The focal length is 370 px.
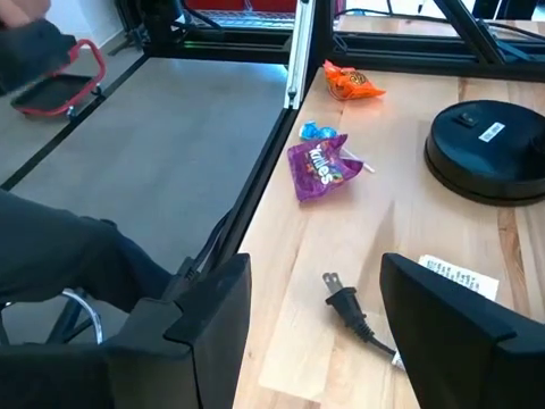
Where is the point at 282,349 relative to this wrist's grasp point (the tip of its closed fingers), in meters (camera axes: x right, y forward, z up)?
(-0.008, 0.147, -0.082)

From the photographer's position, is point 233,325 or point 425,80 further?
point 425,80

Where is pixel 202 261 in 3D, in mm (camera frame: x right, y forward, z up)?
(-55, 293, -45)

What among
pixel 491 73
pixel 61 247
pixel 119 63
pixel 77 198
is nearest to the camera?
pixel 491 73

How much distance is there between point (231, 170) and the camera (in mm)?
1632

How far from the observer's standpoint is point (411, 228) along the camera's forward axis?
1.026 feet

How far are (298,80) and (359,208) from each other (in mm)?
201

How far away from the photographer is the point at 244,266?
96 millimetres

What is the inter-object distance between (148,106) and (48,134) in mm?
527

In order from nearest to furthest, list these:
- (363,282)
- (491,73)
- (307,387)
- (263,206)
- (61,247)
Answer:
(307,387)
(363,282)
(263,206)
(491,73)
(61,247)

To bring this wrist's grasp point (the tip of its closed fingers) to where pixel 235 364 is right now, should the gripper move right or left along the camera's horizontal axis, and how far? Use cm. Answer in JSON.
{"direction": "left", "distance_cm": 2.3}

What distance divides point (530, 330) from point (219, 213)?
143.1cm

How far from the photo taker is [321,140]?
384 millimetres

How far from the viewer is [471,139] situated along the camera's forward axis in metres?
0.339

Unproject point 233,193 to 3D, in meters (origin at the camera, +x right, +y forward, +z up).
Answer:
(-0.160, 1.536, 0.045)

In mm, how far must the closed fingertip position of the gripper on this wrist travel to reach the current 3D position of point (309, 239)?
209

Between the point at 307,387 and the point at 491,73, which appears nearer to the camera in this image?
the point at 307,387

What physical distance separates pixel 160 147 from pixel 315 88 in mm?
1464

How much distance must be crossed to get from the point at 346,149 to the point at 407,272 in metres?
0.316

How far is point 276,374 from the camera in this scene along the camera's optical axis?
0.803 feet

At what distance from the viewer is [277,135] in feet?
1.376

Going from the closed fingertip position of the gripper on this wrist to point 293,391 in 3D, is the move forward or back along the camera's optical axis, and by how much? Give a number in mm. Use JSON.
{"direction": "forward", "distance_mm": 128}

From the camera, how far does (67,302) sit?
48.32 inches

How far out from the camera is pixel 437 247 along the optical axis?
29.8 cm

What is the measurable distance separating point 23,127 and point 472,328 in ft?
8.024

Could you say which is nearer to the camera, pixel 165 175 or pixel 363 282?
pixel 363 282

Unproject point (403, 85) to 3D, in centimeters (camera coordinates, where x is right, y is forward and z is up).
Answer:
(16.7, 46.0, 15.0)
